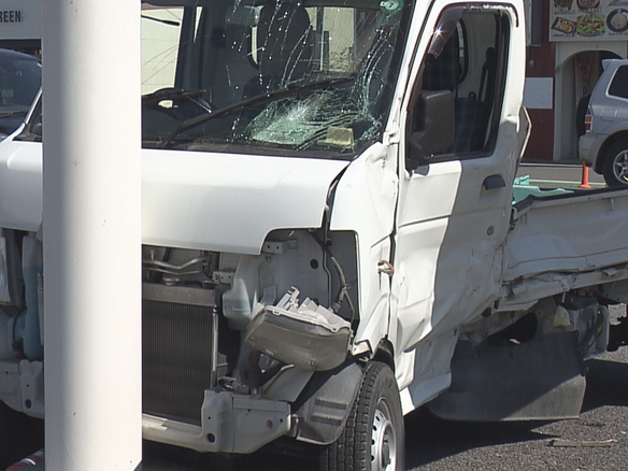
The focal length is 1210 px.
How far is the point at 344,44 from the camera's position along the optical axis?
4.96 m

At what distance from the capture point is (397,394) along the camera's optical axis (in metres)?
4.65

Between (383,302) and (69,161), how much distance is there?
1239 millimetres

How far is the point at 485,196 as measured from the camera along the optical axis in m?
5.42

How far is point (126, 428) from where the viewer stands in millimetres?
4346

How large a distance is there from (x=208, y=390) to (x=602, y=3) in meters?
24.5

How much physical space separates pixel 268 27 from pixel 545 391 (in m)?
2.23

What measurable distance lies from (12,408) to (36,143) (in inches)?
43.2

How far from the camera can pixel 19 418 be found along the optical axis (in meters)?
5.19

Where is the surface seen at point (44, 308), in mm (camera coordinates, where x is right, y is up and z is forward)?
(-963, -259, 4354)

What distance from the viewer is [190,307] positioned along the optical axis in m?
4.40

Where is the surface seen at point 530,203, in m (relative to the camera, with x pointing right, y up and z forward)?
(1.06, 0.15, 5.87)

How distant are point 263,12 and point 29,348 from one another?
5.64 ft

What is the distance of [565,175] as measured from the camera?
22.7m

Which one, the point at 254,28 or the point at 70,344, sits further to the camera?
the point at 254,28

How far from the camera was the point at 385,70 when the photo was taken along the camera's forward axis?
4.84m

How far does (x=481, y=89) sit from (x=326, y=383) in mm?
1936

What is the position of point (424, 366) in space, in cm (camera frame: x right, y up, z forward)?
(47, -56, 516)

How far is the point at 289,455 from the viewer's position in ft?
14.9

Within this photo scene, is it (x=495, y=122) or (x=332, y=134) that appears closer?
(x=332, y=134)
